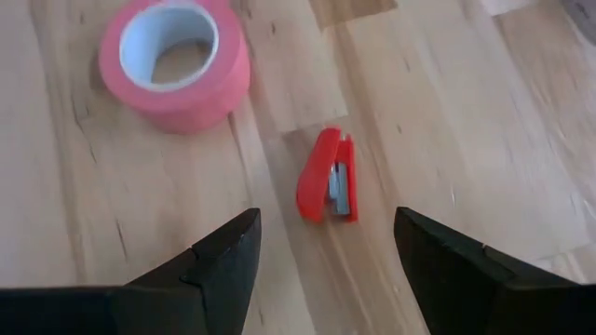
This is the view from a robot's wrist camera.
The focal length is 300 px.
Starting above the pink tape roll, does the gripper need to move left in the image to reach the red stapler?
no
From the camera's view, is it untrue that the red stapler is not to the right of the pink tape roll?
yes
